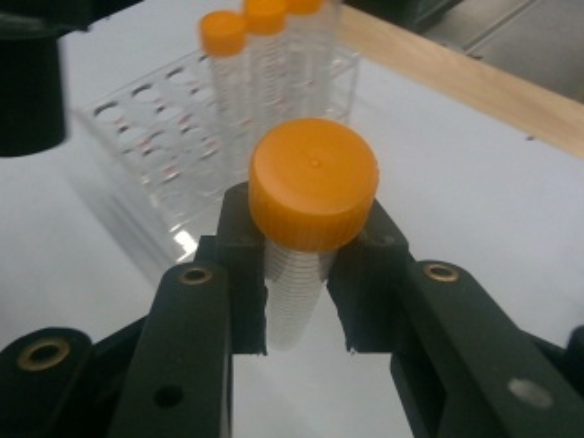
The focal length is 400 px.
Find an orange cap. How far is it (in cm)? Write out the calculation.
Location: (221, 24)
Edges: (201, 33), (243, 33)
Size in the image = 243 - 201 = 42 px
Actual size ~ 1.8 cm
Distance from the camera = focal length * actual size / size in the image = 400 * 1.8 / 42 = 17.1 cm
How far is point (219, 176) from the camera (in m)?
0.228
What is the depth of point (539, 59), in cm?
155.1
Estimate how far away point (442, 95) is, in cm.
32.9
